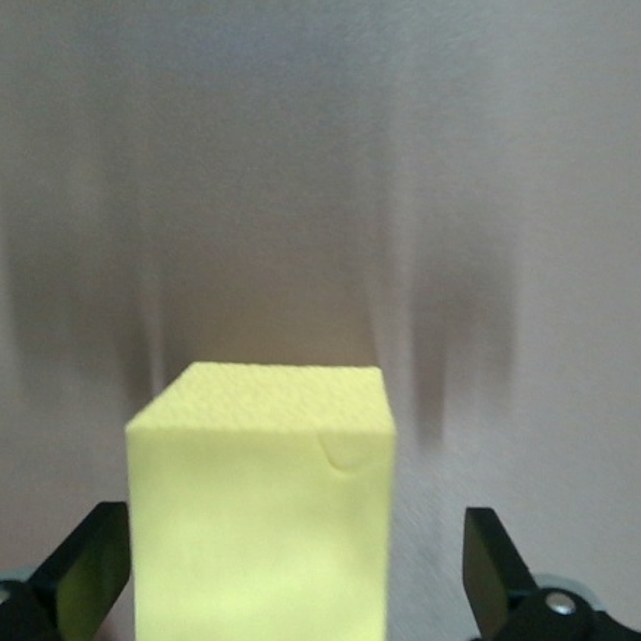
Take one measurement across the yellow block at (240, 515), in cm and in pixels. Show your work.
Real size ≈ 5.3 cm
Opposite edges: (131, 515), (388, 515)
Apparent size = 388 − 131 = 257 px
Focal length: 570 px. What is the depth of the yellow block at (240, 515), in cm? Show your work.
Depth = focal length × real size / apparent size = 570 × 5.3 / 257 = 11.8 cm
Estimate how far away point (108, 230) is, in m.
0.175
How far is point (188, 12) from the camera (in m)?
0.164
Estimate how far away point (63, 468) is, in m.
0.188
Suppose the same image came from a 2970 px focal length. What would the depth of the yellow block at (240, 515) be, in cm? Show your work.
Depth = focal length × real size / apparent size = 2970 × 5.3 / 257 = 61.2 cm
